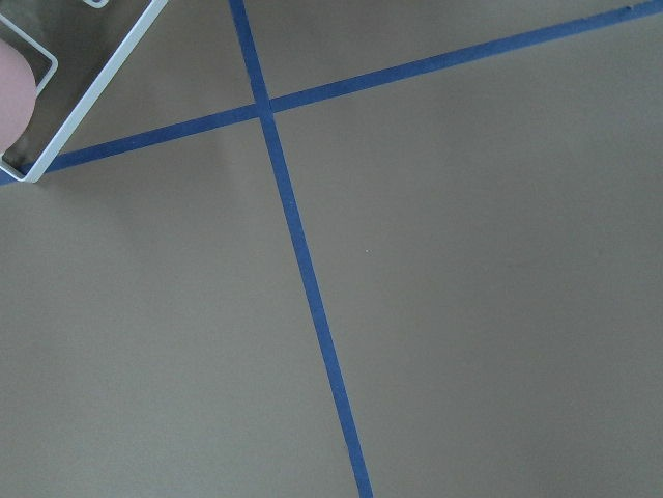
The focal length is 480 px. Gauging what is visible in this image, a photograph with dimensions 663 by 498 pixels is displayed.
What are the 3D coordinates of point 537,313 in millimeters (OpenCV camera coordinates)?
(149, 45, 350)

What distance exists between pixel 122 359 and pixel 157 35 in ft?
0.75

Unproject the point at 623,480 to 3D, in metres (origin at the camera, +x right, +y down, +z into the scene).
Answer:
(0.220, 0.173, 0.361)

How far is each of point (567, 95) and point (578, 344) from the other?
179 millimetres

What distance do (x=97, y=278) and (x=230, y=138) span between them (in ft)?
0.45

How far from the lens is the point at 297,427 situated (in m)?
0.35

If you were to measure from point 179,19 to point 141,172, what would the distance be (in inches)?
4.27

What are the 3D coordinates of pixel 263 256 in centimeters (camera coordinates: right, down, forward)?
(-4.9, 0.3, 34.4)

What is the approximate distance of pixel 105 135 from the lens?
1.101ft

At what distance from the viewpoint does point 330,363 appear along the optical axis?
35.1cm

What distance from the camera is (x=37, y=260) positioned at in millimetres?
341

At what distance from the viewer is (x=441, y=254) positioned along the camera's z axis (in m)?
0.35

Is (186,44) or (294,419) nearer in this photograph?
(186,44)

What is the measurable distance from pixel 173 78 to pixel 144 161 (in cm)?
6.1

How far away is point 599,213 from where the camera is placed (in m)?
0.34

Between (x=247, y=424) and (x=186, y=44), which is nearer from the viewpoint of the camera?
(x=186, y=44)

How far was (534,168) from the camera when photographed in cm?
34.2

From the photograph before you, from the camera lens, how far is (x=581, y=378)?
0.35 meters

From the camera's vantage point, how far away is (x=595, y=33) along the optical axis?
1.101 feet

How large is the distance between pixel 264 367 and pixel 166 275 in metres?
0.10
